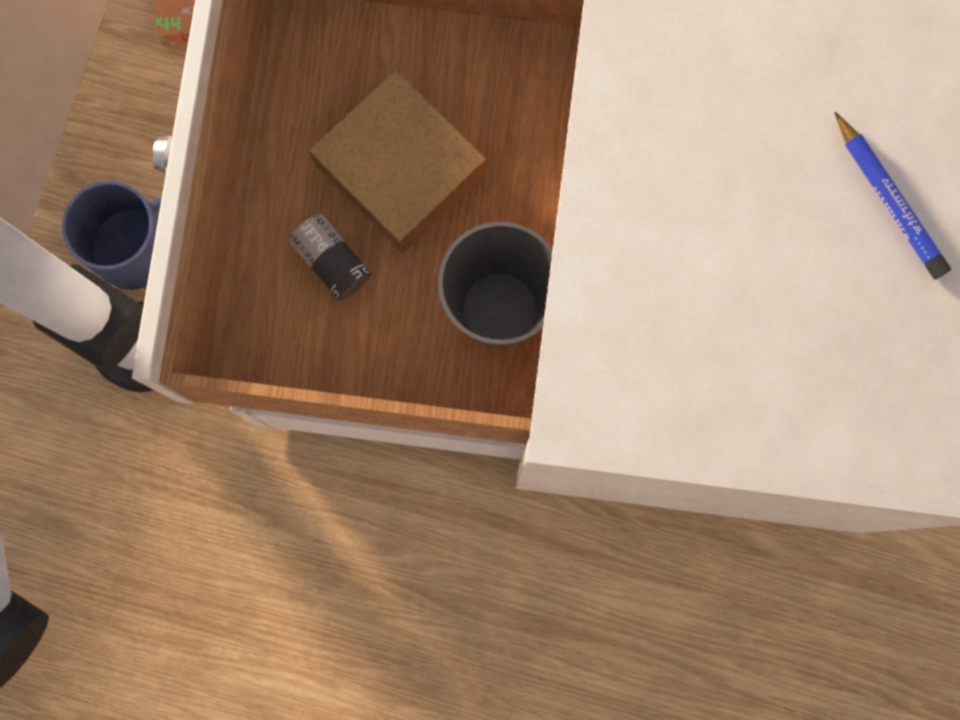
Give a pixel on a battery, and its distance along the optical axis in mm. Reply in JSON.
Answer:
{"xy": [329, 257], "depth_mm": 1028}

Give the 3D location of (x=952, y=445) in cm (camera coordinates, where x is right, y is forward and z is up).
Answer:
(31.0, 88.5, -5.6)

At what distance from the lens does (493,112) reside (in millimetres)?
1079

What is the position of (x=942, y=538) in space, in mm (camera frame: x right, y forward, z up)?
(411, 1200, -159)

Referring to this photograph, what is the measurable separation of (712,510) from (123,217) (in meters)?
0.594

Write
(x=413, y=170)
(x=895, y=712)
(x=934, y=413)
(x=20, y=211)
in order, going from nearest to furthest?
(x=934, y=413), (x=413, y=170), (x=895, y=712), (x=20, y=211)

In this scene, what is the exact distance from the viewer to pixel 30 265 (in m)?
0.858

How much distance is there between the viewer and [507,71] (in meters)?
1.084

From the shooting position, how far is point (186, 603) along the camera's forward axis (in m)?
1.195

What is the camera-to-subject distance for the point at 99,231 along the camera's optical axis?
48.85 inches

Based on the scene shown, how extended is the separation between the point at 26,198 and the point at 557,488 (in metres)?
1.217

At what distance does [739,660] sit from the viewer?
3.888 ft

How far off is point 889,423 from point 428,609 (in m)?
0.474

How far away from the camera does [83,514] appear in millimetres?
1207

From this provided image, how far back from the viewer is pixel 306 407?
0.978 m

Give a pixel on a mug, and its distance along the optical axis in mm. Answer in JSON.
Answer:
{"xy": [113, 232], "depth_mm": 1241}

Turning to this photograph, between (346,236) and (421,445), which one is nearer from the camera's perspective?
(346,236)

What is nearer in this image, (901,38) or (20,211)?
(901,38)

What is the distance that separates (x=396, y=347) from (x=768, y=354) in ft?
0.985
